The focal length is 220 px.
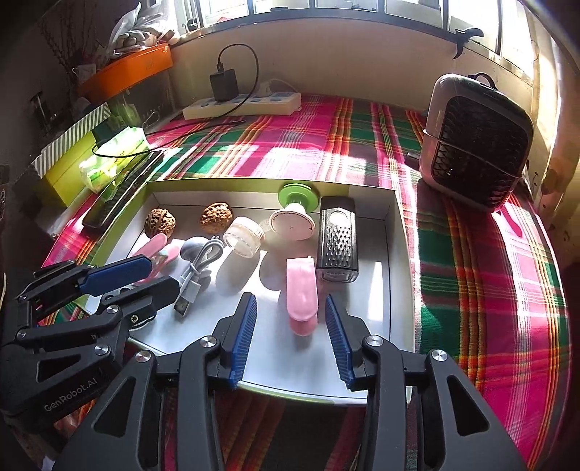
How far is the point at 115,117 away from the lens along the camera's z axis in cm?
36.4

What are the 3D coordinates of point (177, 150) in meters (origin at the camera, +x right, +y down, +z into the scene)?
(-0.182, -0.152, 0.310)

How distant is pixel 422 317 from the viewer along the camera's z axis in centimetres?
13.0

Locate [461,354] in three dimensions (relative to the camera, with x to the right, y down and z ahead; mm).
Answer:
(123, 79, 107)

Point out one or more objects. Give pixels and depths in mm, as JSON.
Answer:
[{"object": "pink clip", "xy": [302, 290], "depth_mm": 126}]

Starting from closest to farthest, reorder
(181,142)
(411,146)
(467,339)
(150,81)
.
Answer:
(467,339), (411,146), (181,142), (150,81)

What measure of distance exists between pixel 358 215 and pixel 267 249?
3.23 inches

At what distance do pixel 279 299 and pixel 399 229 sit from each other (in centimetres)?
9.6

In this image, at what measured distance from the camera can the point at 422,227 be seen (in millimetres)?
177

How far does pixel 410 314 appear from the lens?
0.331ft

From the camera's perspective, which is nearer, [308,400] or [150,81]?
[308,400]

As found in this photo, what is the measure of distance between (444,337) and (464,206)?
0.505 feet

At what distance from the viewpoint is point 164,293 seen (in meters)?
0.117

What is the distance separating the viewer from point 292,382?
115mm

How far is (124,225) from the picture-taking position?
0.173 metres

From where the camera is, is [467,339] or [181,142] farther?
[181,142]

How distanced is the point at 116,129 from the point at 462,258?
0.722 metres

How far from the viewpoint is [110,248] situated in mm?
158
